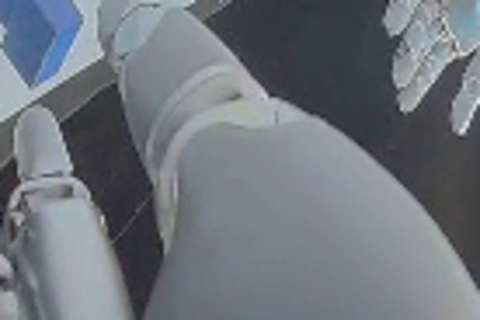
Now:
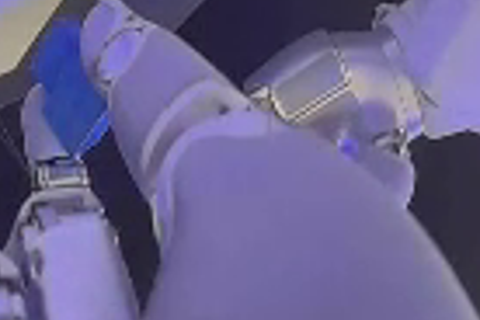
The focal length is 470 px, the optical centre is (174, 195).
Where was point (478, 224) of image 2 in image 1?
out of view
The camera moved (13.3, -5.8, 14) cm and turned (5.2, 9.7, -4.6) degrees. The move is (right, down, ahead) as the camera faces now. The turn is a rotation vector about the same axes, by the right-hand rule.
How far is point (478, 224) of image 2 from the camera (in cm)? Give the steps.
Same point in image 1: out of view, so can't triangulate
Depth ≈ 95.5 cm
